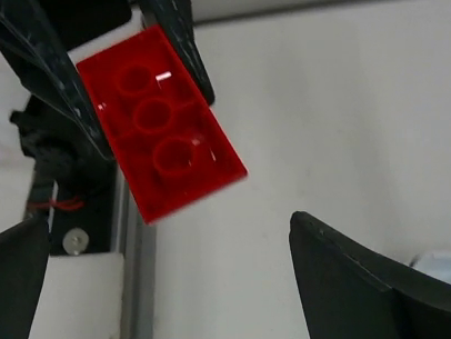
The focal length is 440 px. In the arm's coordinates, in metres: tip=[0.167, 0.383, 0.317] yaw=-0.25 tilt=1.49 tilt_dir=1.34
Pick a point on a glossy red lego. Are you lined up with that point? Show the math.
Glossy red lego: at (176, 156)
Spot straight below the gripper: (168, 224)
Offset right in the picture ~ 0.006 m
Offset up in the picture ~ 0.011 m
Picture right, in the arm's axes = (cos(yaw), sin(yaw)) = (cos(-0.25), sin(-0.25)) = (0.969, -0.247)
Picture up, in the arm's axes = (-sin(yaw), cos(yaw)) = (0.247, 0.969)
Move = offset right * picture right + offset up * picture up = 0.006 * (0.969, -0.247) + 0.011 * (0.247, 0.969) = (0.009, 0.009) m
Goal = tip + move = (0.167, 0.383) + (0.009, 0.009) = (0.176, 0.392) m
Distance to move = sqrt(0.009**2 + 0.009**2) = 0.013 m
Lined up (within 0.02 m)? 0.013 < 0.02, so yes
